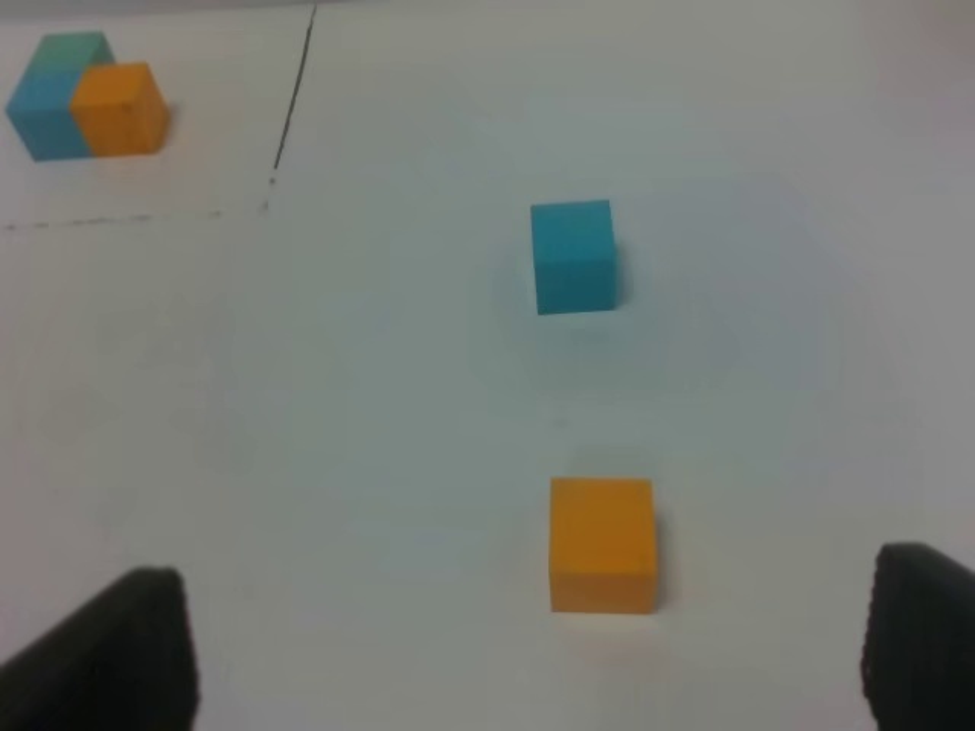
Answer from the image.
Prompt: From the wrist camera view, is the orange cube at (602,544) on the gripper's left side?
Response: No

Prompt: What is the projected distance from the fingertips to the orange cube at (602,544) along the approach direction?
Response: 0.194 meters

